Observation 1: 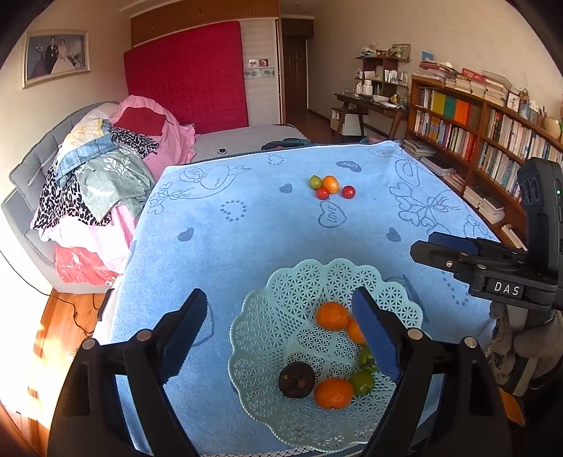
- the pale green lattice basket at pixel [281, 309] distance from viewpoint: 9.6 inches.
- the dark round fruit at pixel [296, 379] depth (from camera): 6.9 inches.
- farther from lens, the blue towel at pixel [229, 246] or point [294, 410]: The blue towel at pixel [229, 246].
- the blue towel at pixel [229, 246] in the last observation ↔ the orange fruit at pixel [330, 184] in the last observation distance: 9.8 inches.
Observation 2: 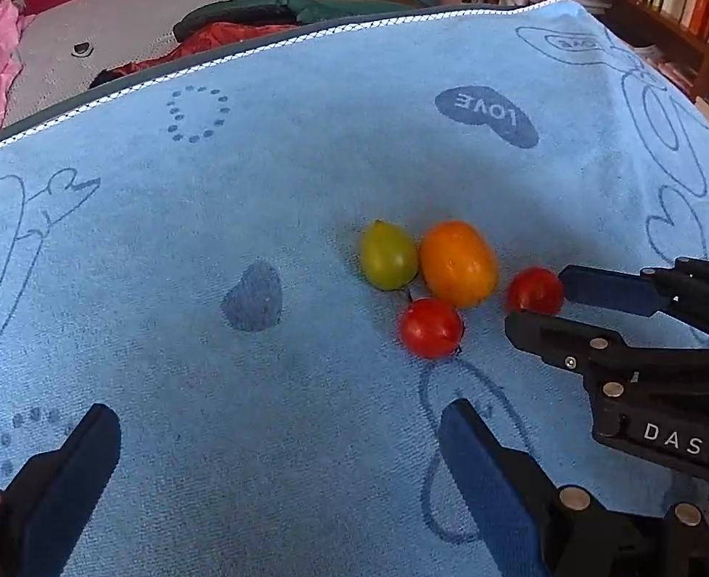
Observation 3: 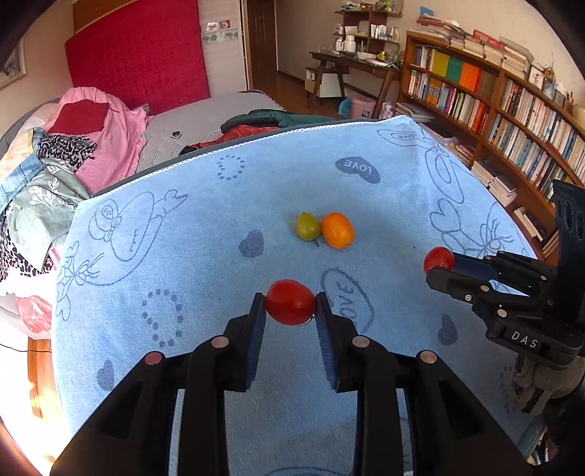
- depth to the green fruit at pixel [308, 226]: 9.7 inches.
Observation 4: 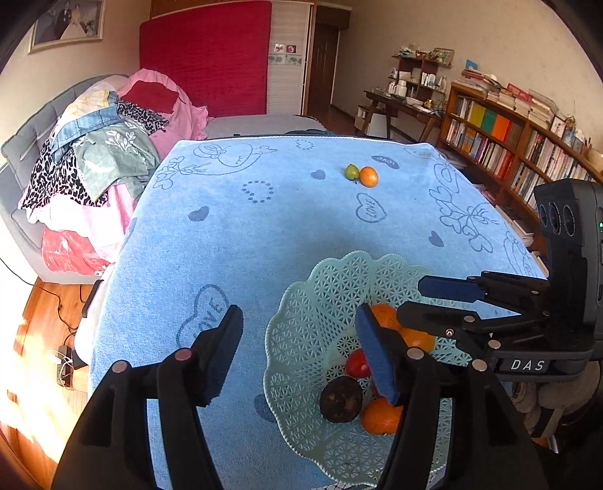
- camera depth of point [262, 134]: 61.3 inches.
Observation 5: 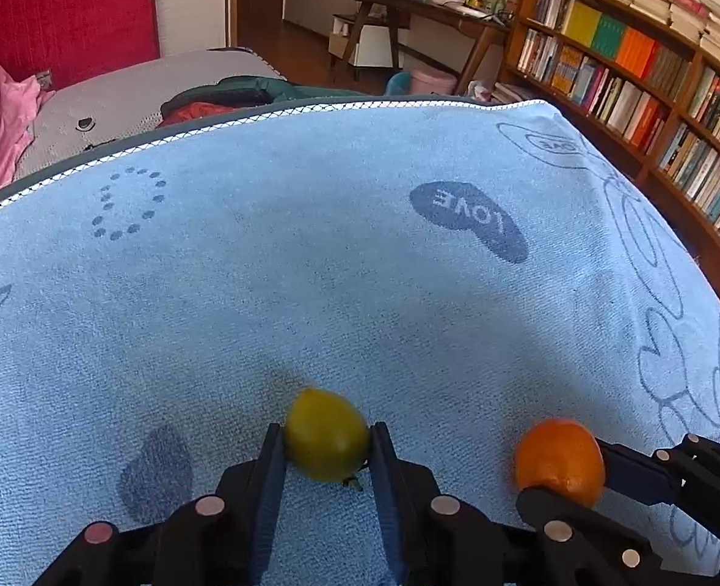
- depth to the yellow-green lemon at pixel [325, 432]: 4.1 inches.
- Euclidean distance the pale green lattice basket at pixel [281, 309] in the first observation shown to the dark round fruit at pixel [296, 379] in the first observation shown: 3.4 inches.
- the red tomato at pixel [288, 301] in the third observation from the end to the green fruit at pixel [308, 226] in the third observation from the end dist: 5.7 inches.
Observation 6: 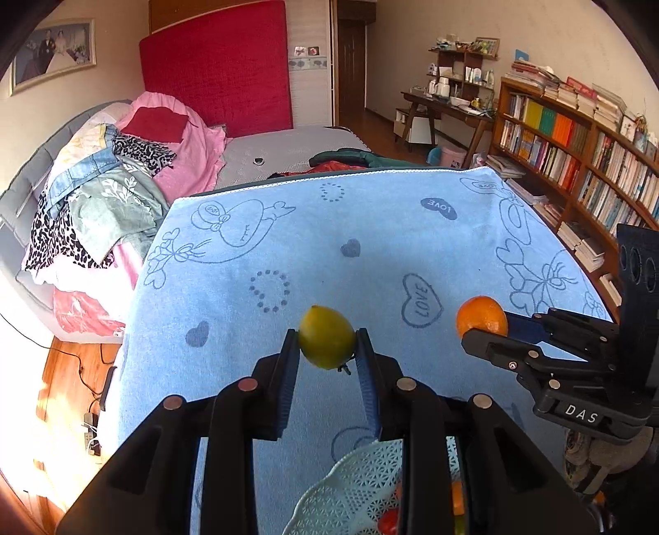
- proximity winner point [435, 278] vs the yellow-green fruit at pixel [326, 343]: The yellow-green fruit at pixel [326, 343].
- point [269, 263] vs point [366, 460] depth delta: 7.4 inches.
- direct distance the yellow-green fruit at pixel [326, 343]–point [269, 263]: 9.8 inches.
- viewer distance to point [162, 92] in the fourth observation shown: 49.8 inches.
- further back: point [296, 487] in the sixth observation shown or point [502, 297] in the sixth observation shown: Point [502, 297] in the sixth observation shown.
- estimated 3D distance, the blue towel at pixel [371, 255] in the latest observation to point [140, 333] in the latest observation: 13.2 inches.
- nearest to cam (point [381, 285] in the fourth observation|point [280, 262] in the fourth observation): Point [381, 285] in the fourth observation.
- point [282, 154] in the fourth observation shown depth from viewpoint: 18.9 inches.
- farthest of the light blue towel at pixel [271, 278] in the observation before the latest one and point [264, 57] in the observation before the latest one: Point [264, 57] in the observation before the latest one.
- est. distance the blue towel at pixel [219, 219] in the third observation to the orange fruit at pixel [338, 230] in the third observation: 5.8 inches.
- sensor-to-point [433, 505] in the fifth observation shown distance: 3.0 inches.
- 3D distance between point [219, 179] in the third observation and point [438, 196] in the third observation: 14.0 inches.
